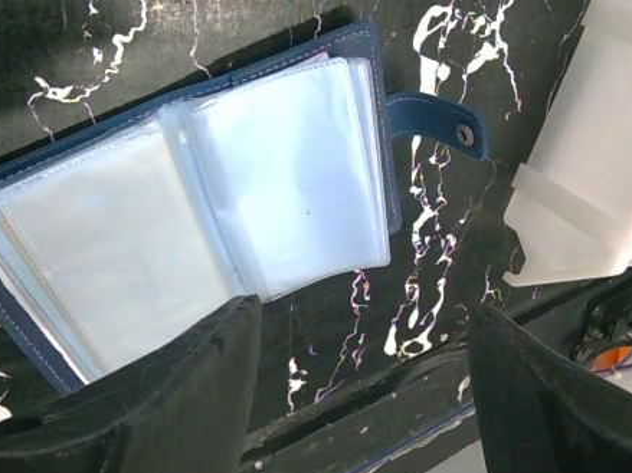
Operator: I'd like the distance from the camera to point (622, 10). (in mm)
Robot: 277 mm.
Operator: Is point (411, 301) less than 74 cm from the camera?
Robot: Yes.
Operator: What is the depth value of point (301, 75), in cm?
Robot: 21.1 cm.
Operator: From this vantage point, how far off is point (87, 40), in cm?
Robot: 18.7 cm.
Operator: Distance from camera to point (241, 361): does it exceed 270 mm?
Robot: No.
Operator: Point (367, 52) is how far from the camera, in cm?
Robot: 22.9 cm.
